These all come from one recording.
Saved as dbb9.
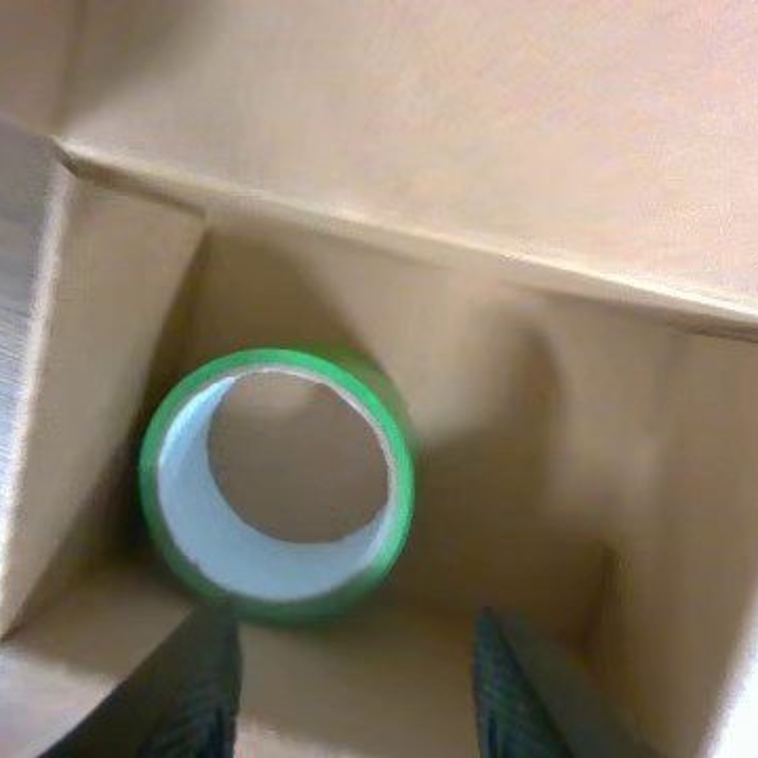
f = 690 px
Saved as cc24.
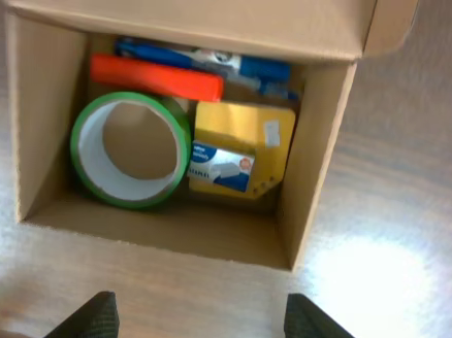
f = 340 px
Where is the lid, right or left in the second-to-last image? right
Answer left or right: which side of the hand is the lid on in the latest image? right
